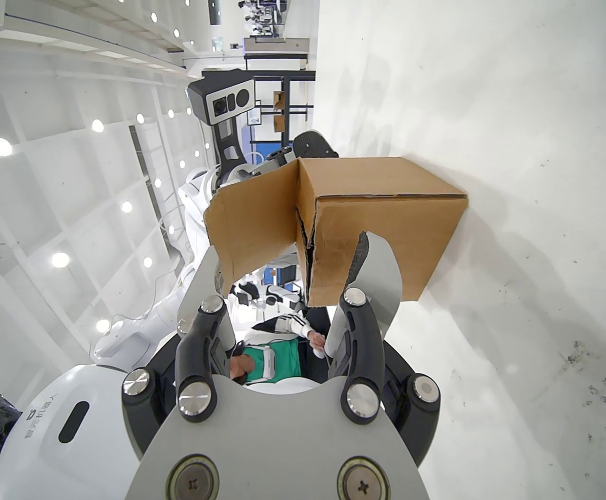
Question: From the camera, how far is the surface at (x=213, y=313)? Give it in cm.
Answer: 8.5 centimetres

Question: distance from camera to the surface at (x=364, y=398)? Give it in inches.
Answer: 2.2 inches

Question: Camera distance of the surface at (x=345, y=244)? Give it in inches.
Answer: 4.9 inches

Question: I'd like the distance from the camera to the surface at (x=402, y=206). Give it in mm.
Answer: 114 millimetres

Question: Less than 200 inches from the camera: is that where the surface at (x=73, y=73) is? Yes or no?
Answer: Yes

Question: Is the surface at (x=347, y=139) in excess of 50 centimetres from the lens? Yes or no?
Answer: No

